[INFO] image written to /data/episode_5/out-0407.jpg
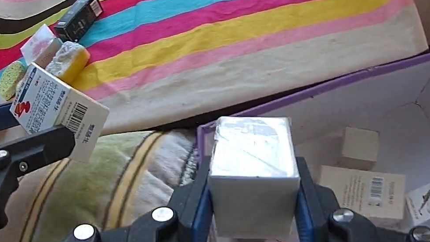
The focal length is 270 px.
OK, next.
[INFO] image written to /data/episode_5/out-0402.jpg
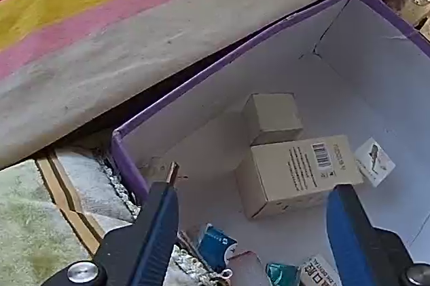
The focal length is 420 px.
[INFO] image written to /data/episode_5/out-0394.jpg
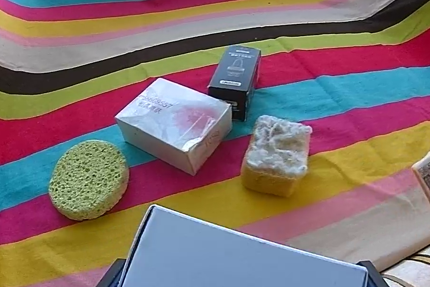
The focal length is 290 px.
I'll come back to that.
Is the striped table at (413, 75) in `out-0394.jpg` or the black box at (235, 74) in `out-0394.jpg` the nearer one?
the black box
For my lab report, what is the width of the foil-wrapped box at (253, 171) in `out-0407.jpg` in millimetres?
33 millimetres
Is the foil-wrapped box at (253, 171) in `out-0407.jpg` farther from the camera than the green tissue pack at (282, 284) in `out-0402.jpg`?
no
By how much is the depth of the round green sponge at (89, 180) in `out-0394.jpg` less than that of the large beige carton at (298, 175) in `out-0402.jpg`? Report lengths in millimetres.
110 millimetres
